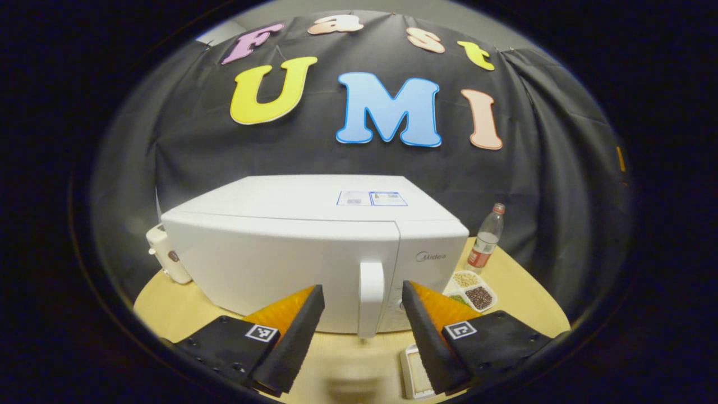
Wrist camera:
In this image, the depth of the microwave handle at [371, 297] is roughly 14 centimetres.
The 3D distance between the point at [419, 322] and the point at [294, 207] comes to 19 centimetres.
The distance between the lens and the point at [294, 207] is 21 centimetres.
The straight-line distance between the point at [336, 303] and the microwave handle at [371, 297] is 8 centimetres.
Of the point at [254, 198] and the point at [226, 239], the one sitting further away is the point at [254, 198].
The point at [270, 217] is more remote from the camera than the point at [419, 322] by 9 centimetres.
